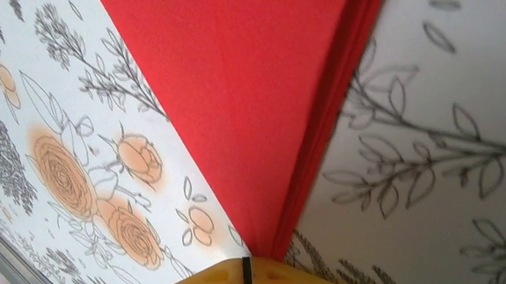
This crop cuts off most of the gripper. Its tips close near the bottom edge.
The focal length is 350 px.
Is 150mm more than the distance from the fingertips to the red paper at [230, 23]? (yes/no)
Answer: yes
